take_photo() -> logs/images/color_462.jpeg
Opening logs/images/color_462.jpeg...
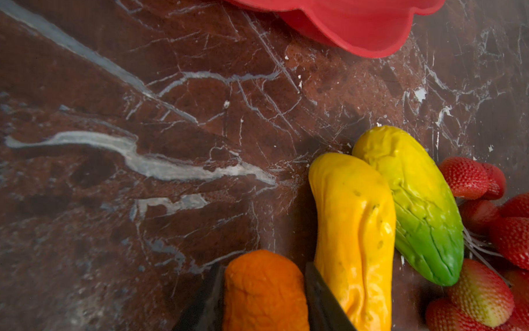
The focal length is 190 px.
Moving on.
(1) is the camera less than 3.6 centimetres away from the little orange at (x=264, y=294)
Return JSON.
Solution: {"result": false}
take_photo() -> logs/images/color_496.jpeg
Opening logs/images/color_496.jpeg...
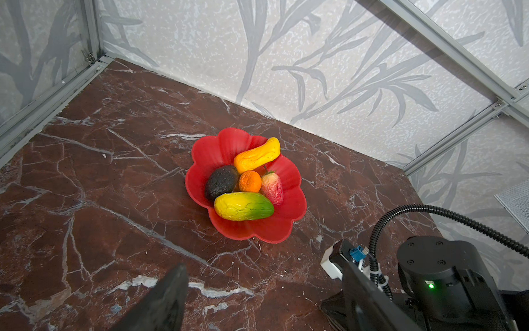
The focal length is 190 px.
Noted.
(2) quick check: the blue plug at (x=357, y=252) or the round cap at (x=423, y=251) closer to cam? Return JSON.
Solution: {"result": "round cap"}
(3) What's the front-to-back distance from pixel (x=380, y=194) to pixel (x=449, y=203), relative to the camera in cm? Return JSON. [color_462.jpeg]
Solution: {"result_cm": 2.7}
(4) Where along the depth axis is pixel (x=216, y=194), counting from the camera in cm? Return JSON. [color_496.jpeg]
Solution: {"result_cm": 35.3}
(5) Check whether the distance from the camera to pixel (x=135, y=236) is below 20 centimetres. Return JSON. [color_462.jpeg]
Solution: {"result": true}
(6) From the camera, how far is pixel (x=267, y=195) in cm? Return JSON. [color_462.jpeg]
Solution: {"result_cm": 12.8}
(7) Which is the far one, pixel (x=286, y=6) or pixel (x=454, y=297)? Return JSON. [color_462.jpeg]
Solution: {"result": "pixel (x=454, y=297)"}
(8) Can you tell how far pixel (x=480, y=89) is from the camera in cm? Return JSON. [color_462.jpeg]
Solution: {"result_cm": 26.6}
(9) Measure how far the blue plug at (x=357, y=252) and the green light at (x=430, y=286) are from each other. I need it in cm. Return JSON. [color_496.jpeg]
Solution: {"result_cm": 9.2}
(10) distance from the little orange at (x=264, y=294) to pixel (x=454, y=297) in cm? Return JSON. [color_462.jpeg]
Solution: {"result_cm": 16.9}
